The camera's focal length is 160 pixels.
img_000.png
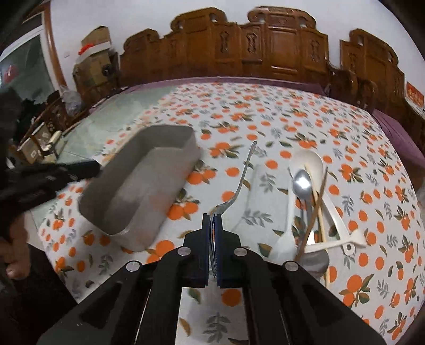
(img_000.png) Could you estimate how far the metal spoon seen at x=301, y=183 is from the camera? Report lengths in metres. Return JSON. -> {"answer_m": 0.200}
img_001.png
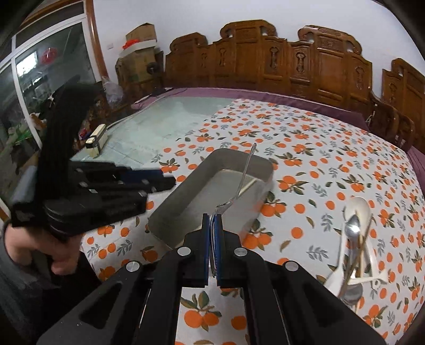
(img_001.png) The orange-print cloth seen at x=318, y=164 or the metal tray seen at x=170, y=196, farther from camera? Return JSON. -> {"answer": "orange-print cloth"}
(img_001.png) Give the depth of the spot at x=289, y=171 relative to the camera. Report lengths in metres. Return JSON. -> {"answer_m": 0.321}
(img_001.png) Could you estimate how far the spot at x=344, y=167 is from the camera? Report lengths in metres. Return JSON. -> {"answer_m": 0.302}
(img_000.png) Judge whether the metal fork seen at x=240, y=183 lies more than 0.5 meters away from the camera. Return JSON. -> {"answer": false}
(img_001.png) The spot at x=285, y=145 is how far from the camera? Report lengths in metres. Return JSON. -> {"answer_m": 0.391}
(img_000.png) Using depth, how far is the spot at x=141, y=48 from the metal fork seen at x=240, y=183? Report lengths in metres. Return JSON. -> {"answer_m": 1.858}
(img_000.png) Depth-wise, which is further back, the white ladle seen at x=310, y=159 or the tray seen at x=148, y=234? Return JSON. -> {"answer": "white ladle"}
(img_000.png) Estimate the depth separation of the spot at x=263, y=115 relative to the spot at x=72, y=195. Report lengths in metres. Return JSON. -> {"answer_m": 0.107}
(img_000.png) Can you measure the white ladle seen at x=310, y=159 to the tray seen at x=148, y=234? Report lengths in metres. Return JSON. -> {"answer_m": 0.254}
